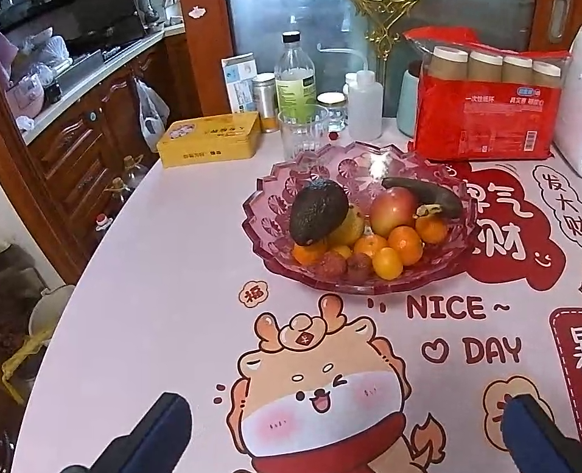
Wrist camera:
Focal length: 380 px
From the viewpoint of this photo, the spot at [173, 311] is 432 millimeters away.
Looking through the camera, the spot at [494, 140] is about 563 millimeters away.
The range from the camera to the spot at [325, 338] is 380 millimeters.
